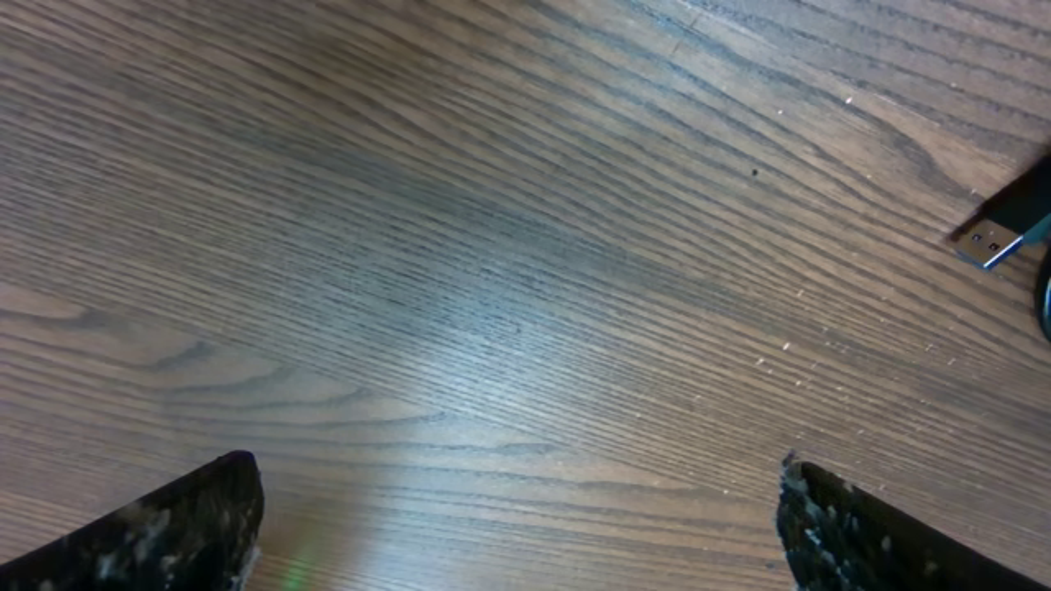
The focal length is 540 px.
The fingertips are 0.098 m off the table.
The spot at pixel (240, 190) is 0.000 m above the table.
